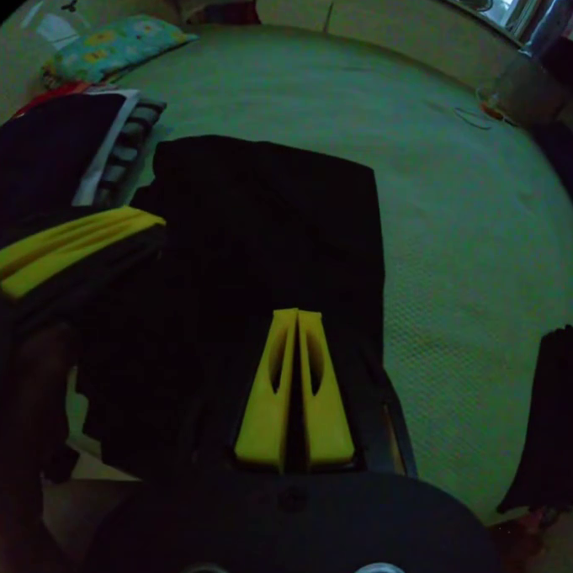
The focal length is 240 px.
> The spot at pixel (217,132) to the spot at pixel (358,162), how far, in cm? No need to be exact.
Just about 26 cm.
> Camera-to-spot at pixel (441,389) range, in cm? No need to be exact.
The spot at pixel (441,389) sits about 24 cm away.
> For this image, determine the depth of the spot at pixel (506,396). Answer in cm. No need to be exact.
Estimated at 23 cm.
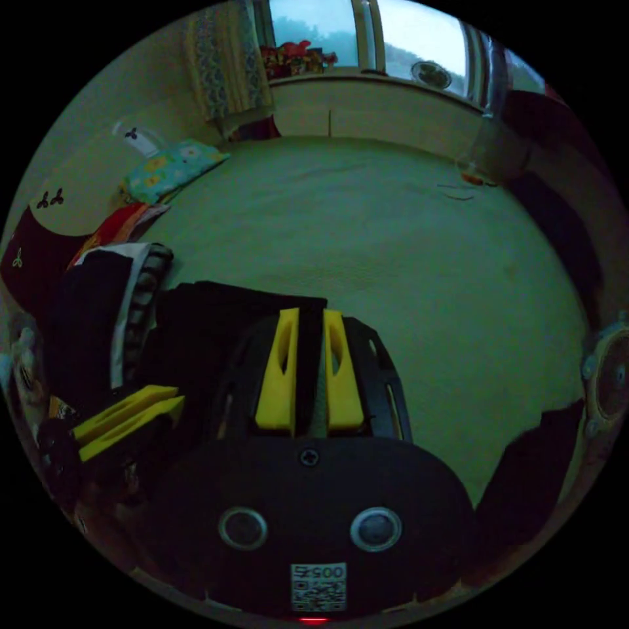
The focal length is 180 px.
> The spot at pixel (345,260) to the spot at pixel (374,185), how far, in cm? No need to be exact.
Just about 41 cm.
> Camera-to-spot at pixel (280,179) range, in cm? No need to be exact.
The spot at pixel (280,179) sits about 58 cm away.
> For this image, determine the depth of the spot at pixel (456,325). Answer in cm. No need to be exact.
Estimated at 27 cm.
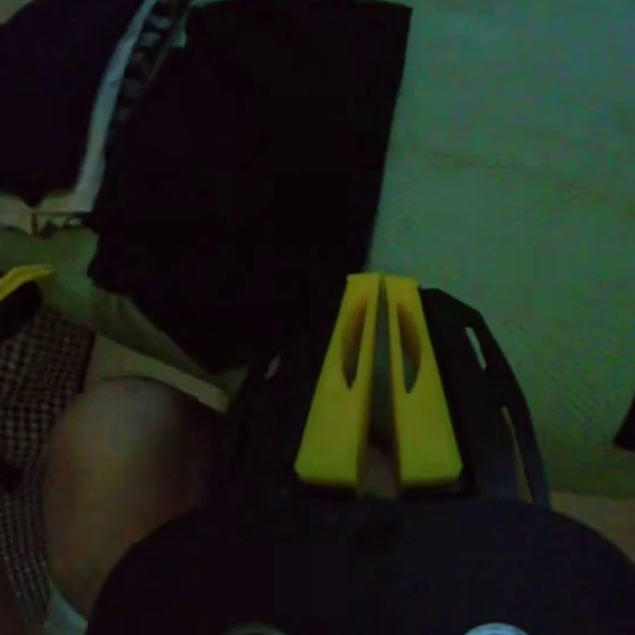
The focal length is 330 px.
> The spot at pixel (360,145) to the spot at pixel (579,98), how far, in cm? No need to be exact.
Just about 29 cm.
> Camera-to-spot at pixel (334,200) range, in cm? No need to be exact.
The spot at pixel (334,200) sits about 30 cm away.
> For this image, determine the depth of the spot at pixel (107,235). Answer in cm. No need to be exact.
Estimated at 36 cm.
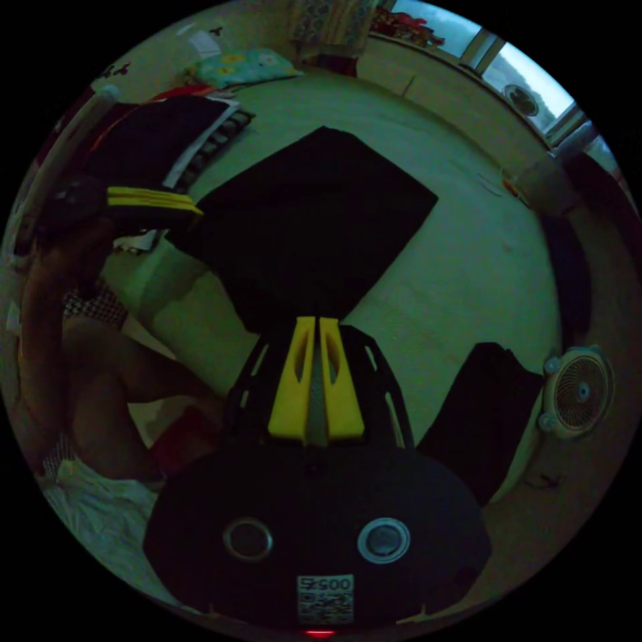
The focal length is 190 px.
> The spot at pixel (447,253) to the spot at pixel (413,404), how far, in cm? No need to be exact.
Just about 33 cm.
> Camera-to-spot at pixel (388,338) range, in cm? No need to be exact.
The spot at pixel (388,338) sits about 30 cm away.
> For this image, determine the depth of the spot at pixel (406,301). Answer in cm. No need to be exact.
Estimated at 32 cm.
